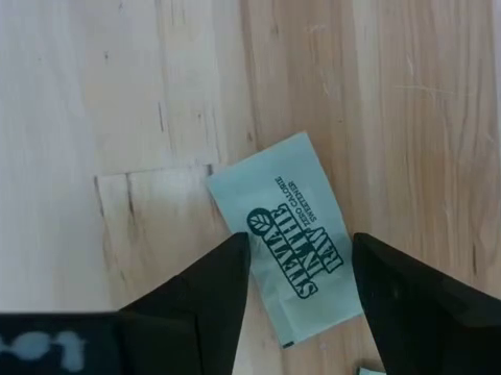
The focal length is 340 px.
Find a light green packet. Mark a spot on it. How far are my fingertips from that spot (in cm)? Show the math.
Where the fingertips would meet: at (303, 249), depth ≈ 11.0 cm
Light green packet: at (272, 194), depth ≈ 10.4 cm
Ahead = object depth − fingertip depth = 10.4 − 11.0 = -0.6 cm
Right of the fingertips ≈ -1.0 cm
Down from the fingertips ≈ -1.8 cm
Straight-line distance = √(ahead² + right² + down²) = √((-0.6)² + (-1.0)² + (-1.8)²) = 2.1 cm
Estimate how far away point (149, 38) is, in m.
0.10
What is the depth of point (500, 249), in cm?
10.8
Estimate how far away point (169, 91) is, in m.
0.10
